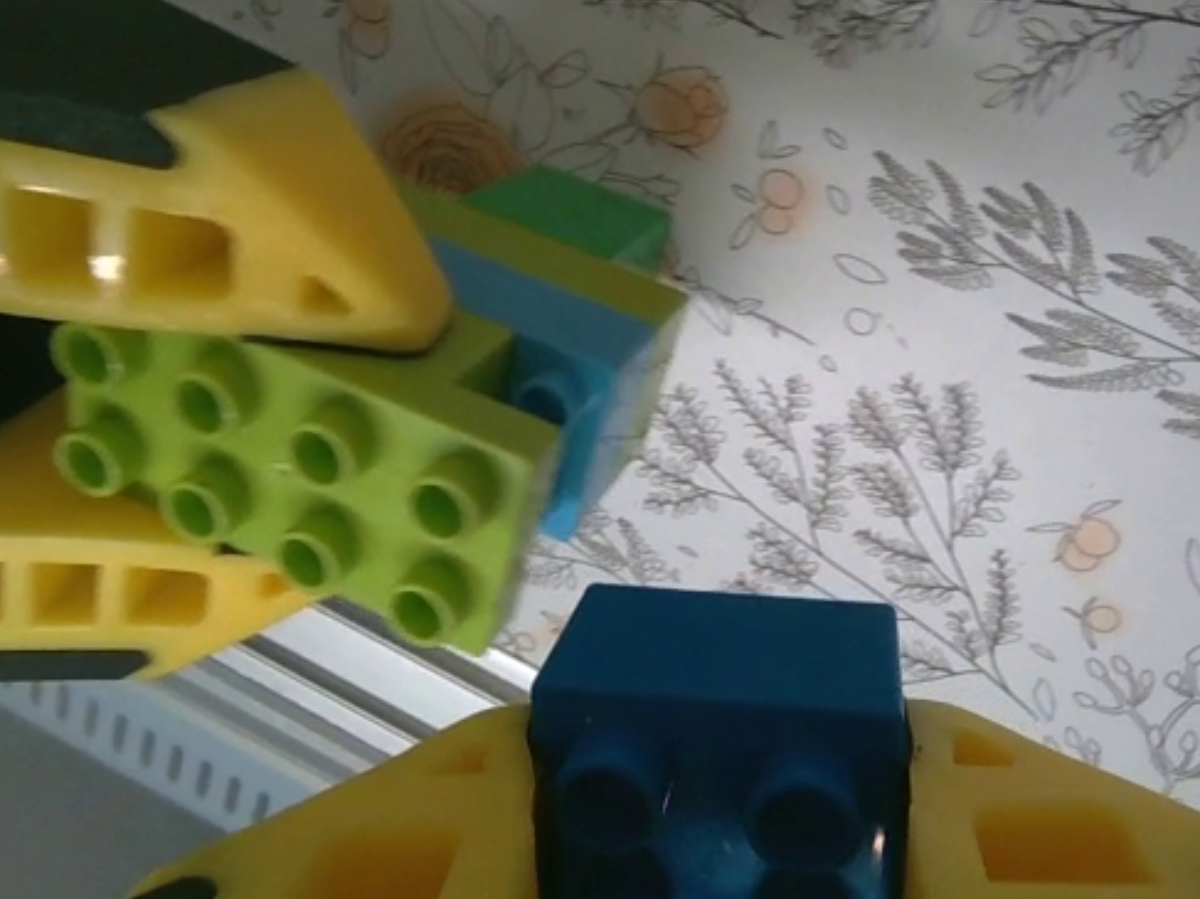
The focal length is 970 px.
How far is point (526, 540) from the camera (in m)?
0.12
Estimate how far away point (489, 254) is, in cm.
15.4
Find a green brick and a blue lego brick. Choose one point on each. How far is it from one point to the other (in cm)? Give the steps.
Green brick: at (383, 479), depth ≈ 11.5 cm
Blue lego brick: at (580, 368), depth ≈ 13.5 cm
Gap in the image plane ≈ 2.5 cm
Depth gap = 13.5 - 11.5 = 2.0 cm
Straight-line distance = √(gap in the image plane² + depth gap²) = √(2.5² + 2.0²) = 3.2 cm
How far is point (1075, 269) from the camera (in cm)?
18.8
